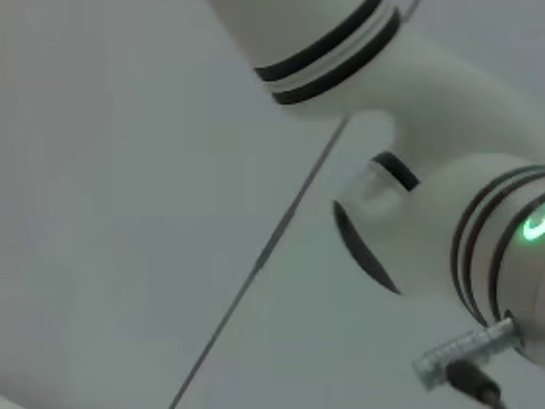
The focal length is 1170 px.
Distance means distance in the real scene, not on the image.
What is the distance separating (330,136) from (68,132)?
0.150 meters

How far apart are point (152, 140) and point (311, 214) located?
10.3 centimetres

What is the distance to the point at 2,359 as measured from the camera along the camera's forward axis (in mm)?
709

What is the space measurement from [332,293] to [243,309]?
0.183ft

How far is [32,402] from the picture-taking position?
715 millimetres

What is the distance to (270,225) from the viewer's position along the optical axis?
0.698 meters

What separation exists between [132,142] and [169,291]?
93 mm

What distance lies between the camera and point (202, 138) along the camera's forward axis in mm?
687

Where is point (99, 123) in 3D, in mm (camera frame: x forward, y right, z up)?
(681, -99, 46)

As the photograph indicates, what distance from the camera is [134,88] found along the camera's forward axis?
0.678 meters

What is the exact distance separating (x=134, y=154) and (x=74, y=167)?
0.036 m

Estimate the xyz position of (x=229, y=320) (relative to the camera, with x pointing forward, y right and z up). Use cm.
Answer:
(71.1, -2.6, -7.1)

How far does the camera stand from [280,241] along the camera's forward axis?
0.697 metres

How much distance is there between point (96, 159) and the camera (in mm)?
686

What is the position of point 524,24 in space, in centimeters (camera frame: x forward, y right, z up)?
(68.2, 14.4, 10.2)

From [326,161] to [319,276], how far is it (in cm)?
7.5

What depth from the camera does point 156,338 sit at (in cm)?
71.3

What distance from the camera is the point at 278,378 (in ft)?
2.384
